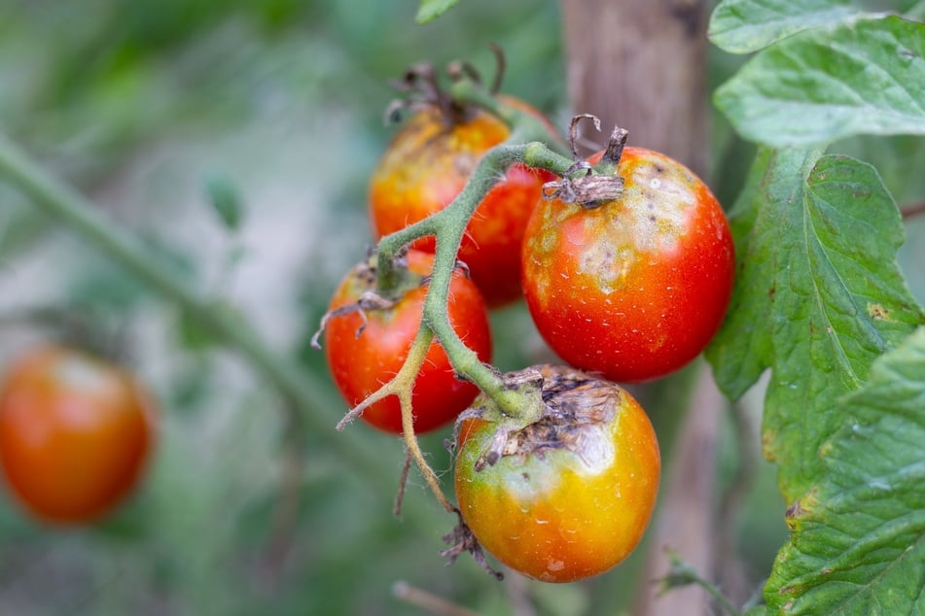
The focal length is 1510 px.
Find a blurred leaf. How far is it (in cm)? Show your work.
Location: (226, 200)
Opposite edges: (213, 174), (238, 228)
Size in the image = √((238 - 213)² + (228 - 174)²) = 60 px
Real size ≈ 1.7 cm
Depth = focal length · real size / size in the image = 1510 · 1.7 / 60 = 42.8 cm
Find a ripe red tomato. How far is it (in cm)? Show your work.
Location: (630, 272)
Opposite edges: (562, 358), (702, 183)
Size in the image = √((702 - 562)² + (358 - 183)²) = 224 px
Real size ≈ 4.3 cm
Depth = focal length · real size / size in the image = 1510 · 4.3 / 224 = 29.0 cm
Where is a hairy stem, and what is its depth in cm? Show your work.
Location: (446, 262)
Opposite edges: (458, 371), (489, 150)
Size in the image = √((489 - 458)² + (371 - 150)²) = 223 px
Real size ≈ 4.3 cm
Depth = focal length · real size / size in the image = 1510 · 4.3 / 223 = 29.1 cm
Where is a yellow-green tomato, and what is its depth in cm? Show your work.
Location: (560, 480)
Opposite edges: (482, 546), (640, 408)
Size in the image = √((640 - 482)² + (546 - 408)²) = 210 px
Real size ≈ 3.9 cm
Depth = focal length · real size / size in the image = 1510 · 3.9 / 210 = 28.0 cm
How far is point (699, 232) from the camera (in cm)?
29.0
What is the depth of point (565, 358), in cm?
30.1
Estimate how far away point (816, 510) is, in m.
0.276
